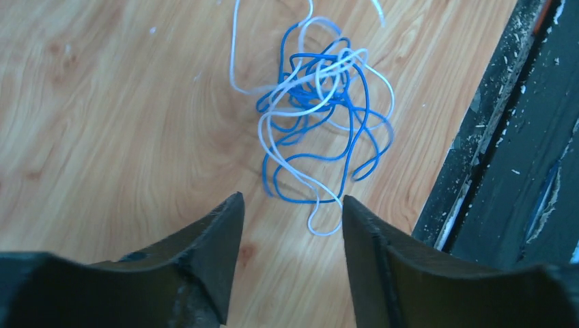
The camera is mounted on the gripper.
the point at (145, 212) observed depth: 19.5cm.
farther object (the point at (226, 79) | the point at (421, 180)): The point at (421, 180).
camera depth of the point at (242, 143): 20.7cm.
